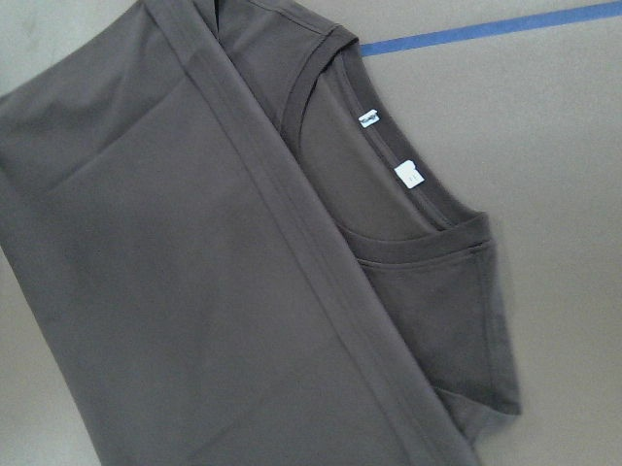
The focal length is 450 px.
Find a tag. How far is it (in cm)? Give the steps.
Location: (406, 172)
Edge pixels: (401, 163), (416, 185)
Span in the image = √((416 − 401)² + (185 − 163)²) = 27 px
Actual span ≈ 1.9 cm
Depth = focal length × actual span / span in the image = 450 × 1.9 / 27 = 31.7 cm
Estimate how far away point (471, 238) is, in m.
0.308
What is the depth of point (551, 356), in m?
0.286
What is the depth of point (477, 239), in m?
0.307
